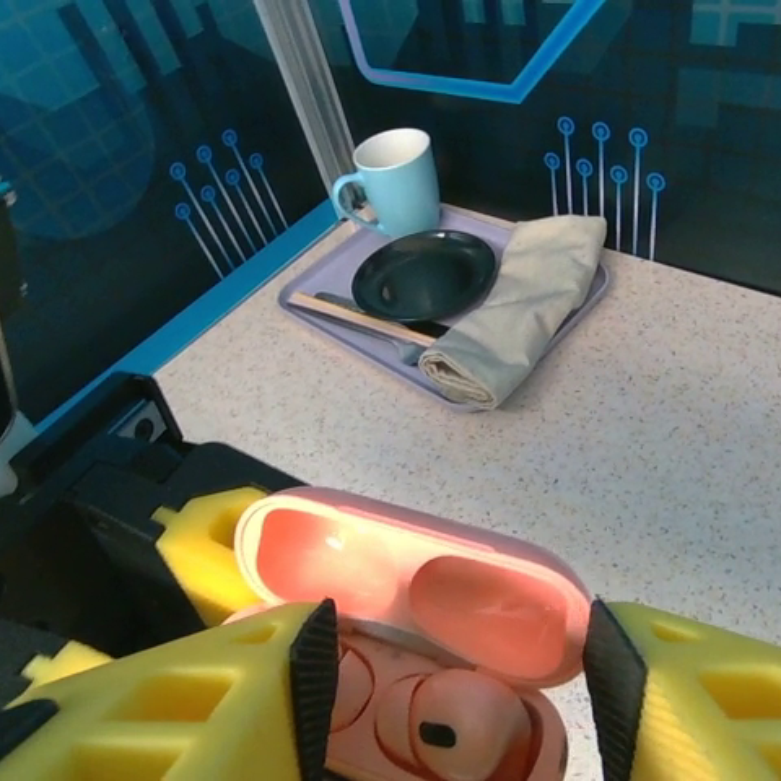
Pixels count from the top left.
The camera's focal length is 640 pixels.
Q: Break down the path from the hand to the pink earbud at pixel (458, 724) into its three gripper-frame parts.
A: 0.0 centimetres left, 1.4 centimetres down, 0.5 centimetres back.
